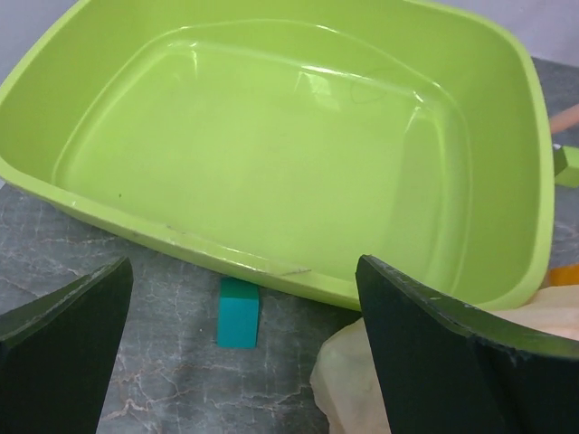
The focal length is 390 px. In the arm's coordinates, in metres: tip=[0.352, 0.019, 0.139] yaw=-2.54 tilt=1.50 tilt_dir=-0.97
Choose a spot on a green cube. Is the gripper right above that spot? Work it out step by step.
Green cube: pixel (574, 162)
Spot straight below the gripper: (233, 359)
Error right in the image ≈ 0.293 m
Error up in the image ≈ 0.164 m
Image right, in the arm's axes = (cos(yaw), sin(yaw)) = (cos(-2.54), sin(-2.54)) = (-0.824, -0.566)
Image up, in the arm's axes = (-sin(yaw), cos(yaw)) = (0.566, -0.824)
Move = error right · image right + error up · image up = 0.293 · (-0.824, -0.566) + 0.164 · (0.566, -0.824) = (-0.149, -0.301) m
Goal = tip + move = (0.352, 0.019) + (-0.149, -0.301) = (0.203, -0.282) m
Length of the move = √((-0.149)² + (-0.301)²) = 0.336 m
Lined up (within 0.02 m)? 0.336 ≥ 0.02, so no
